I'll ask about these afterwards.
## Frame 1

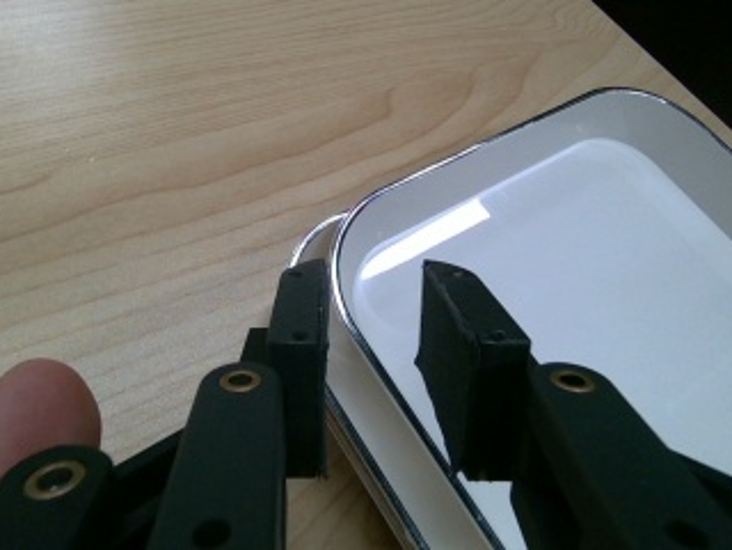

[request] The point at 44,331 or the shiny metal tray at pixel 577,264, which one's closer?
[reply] point at 44,331
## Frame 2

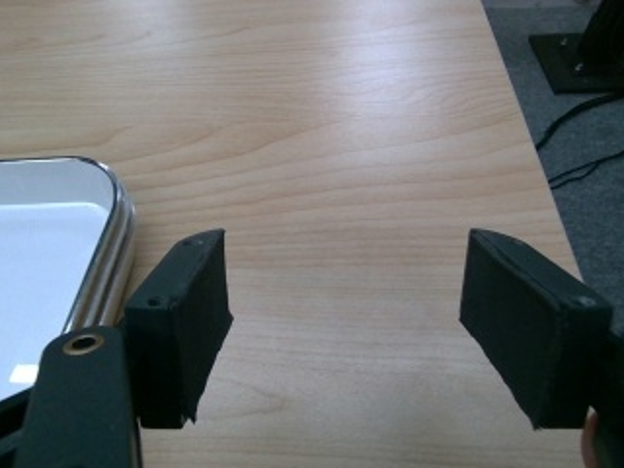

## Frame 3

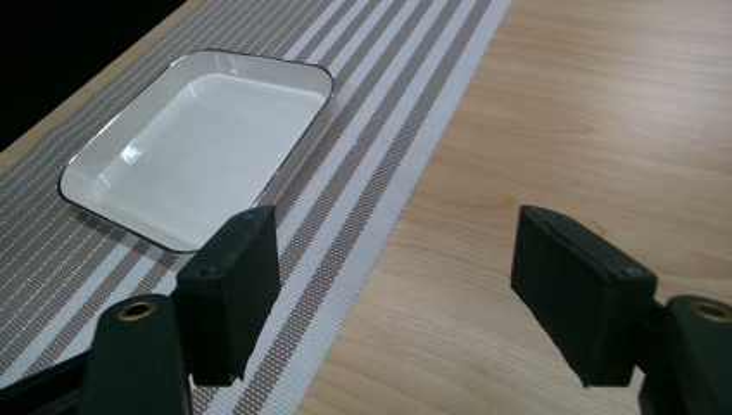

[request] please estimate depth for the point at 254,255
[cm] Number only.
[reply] 8.4
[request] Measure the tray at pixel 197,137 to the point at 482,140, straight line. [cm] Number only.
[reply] 19.0
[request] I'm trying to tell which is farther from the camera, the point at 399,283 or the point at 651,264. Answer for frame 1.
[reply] point at 651,264
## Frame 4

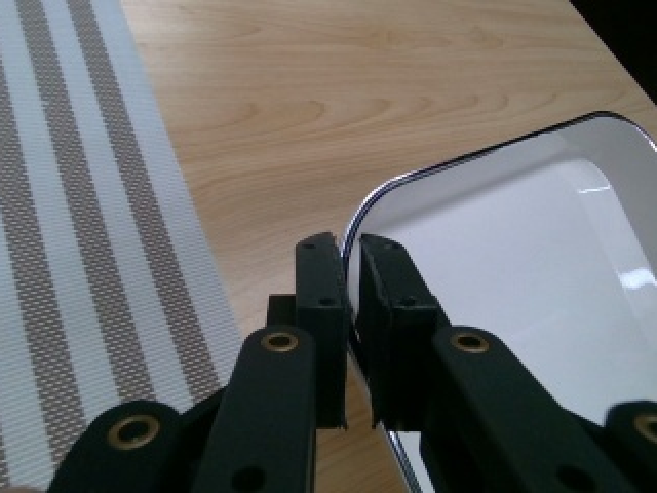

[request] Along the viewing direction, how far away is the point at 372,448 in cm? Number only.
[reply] 17.4
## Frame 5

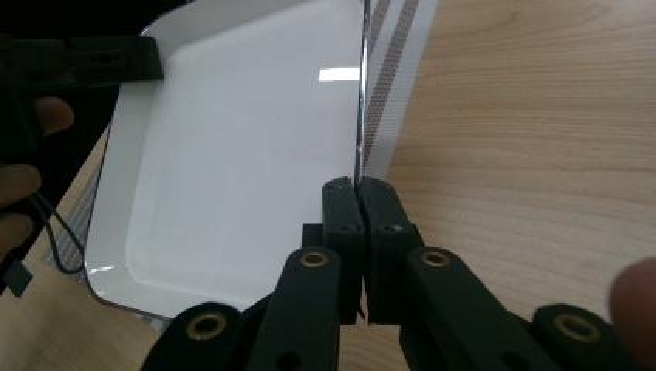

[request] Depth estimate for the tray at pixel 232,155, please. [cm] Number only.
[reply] 16.6
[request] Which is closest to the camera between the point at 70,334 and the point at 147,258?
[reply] point at 147,258
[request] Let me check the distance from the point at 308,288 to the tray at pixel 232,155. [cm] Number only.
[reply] 11.8
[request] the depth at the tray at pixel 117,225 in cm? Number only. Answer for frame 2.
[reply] 14.5
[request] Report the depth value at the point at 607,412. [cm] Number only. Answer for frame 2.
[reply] 6.5
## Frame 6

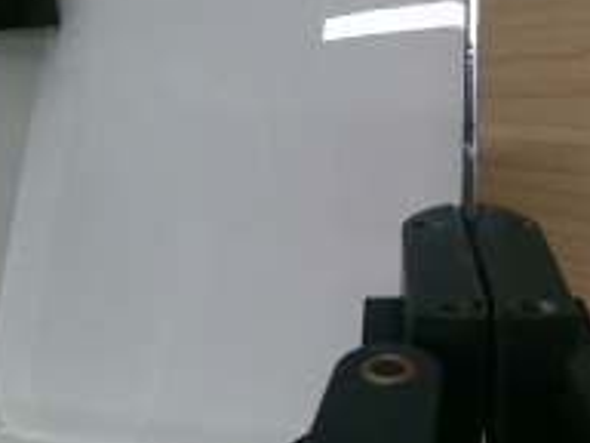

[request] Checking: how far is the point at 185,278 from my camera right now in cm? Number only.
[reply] 17.1
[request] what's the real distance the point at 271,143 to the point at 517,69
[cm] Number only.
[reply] 9.2
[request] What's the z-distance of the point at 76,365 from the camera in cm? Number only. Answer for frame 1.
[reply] 11.5
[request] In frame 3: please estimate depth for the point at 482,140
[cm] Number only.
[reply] 21.0
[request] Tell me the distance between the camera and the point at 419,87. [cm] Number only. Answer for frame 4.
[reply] 30.4
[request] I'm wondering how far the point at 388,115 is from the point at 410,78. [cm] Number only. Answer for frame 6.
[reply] 0.9
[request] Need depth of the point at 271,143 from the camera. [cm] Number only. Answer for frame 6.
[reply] 16.3
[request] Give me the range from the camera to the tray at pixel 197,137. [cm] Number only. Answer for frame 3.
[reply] 26.1
